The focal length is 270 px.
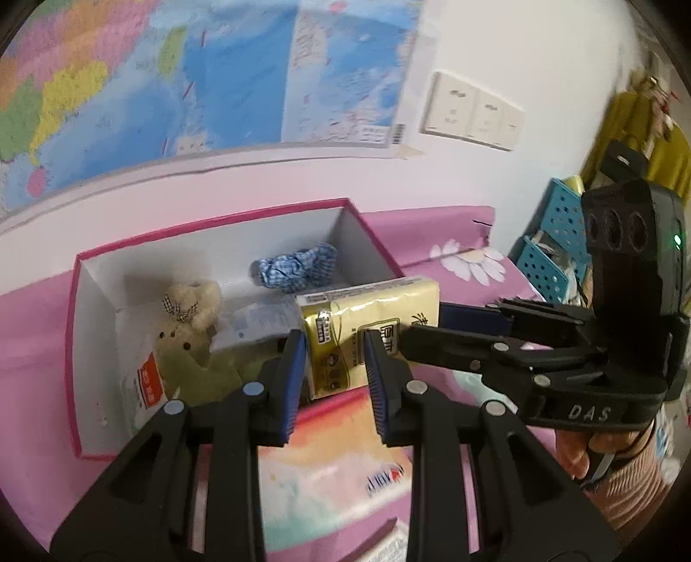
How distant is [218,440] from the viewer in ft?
0.178

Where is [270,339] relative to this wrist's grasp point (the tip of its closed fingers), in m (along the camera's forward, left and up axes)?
(0.070, 0.051, -0.018)

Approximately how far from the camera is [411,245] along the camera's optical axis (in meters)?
0.411

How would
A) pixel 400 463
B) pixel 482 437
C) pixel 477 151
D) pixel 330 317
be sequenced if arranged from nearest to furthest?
pixel 482 437, pixel 330 317, pixel 400 463, pixel 477 151

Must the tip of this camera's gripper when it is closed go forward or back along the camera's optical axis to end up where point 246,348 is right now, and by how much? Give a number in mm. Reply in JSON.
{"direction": "forward", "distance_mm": 61}

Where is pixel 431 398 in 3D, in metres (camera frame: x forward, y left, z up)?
(0.070, -0.029, -0.038)

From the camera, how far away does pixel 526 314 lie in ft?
0.429

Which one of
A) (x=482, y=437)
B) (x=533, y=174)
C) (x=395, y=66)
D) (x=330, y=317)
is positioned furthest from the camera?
(x=533, y=174)

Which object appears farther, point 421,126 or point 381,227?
point 381,227

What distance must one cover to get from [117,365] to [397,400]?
270 millimetres

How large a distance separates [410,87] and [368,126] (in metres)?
0.071

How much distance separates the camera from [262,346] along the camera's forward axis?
0.198 metres

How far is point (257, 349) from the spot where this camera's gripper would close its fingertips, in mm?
92

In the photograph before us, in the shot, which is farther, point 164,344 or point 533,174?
point 533,174

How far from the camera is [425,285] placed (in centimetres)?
13.1

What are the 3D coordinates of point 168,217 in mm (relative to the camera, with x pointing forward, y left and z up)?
(238, 178, 58)

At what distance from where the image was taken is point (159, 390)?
0.142 metres

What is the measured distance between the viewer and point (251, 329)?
7.95 inches

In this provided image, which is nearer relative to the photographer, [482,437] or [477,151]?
[482,437]

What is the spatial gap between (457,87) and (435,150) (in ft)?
0.326

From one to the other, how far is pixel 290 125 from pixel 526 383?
268mm

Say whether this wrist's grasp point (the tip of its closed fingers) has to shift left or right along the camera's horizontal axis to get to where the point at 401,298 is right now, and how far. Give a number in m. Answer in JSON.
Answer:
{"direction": "right", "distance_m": 0.033}

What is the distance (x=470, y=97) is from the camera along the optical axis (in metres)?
0.270

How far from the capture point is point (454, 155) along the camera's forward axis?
0.347m

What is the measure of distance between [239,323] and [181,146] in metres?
0.169

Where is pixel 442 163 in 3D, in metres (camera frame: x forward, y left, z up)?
(0.350, -0.160, 0.162)

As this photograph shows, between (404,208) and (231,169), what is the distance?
0.254 m
